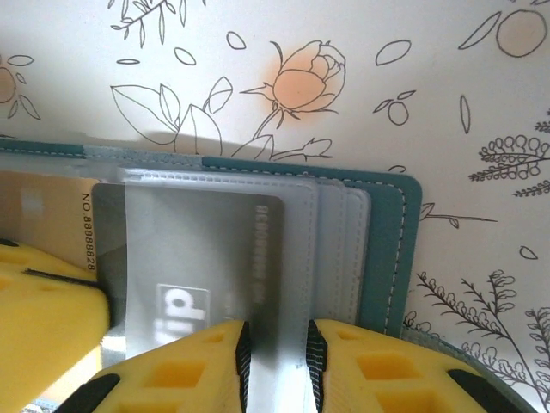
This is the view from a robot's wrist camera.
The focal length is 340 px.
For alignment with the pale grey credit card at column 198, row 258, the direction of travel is left.
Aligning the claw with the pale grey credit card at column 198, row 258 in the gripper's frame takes 2.3 cm to the left and 2.0 cm up.
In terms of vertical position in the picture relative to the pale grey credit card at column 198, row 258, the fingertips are further down.
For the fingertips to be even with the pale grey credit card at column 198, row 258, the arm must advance 0.7 cm.
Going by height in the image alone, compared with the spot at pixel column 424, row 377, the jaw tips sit higher.
